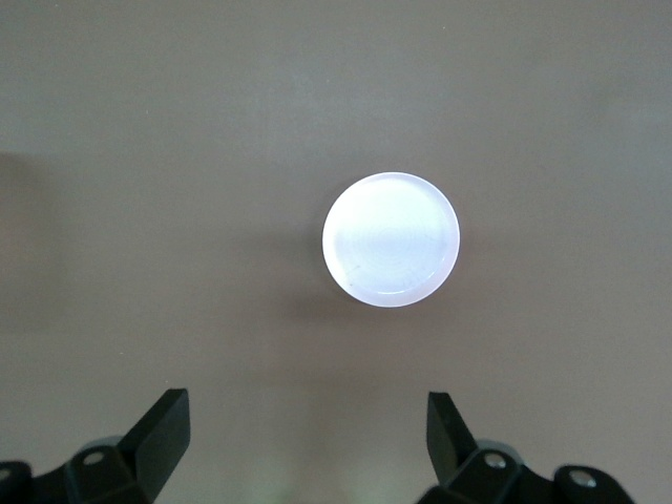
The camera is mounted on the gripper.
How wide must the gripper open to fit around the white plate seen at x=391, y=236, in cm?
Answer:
18.5 cm
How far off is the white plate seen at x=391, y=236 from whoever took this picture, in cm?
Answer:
55.8 cm
